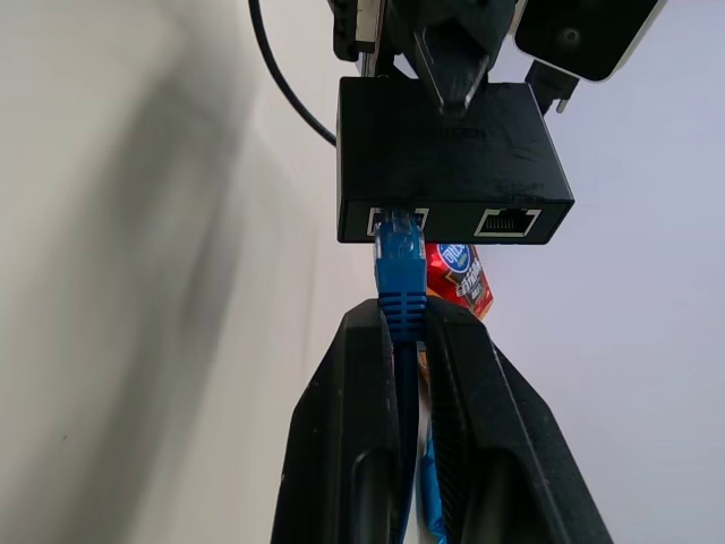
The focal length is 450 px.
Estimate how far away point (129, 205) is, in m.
0.17
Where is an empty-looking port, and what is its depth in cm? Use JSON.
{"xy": [500, 223], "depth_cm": 12.0}
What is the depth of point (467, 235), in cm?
12.5
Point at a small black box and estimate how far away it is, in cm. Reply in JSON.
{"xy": [479, 175], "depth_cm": 11.2}
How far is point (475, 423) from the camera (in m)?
0.06
